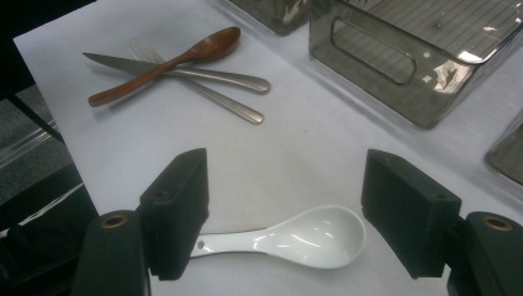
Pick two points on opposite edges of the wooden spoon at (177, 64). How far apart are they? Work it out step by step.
True size ≈ 17.7 cm
Edges: (95, 106), (239, 34)
Apparent size = √((239 − 95)² + (106 − 34)²) = 161 px
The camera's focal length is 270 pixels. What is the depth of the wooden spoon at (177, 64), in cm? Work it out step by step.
Depth = focal length × true size ÷ apparent size = 270 × 17.7 ÷ 161 = 29.7 cm
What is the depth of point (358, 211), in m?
0.21
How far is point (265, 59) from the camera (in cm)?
30.4
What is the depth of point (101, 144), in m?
0.27
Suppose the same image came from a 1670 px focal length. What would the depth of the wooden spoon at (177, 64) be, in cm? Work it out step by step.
Depth = focal length × true size ÷ apparent size = 1670 × 17.7 ÷ 161 = 183.6 cm
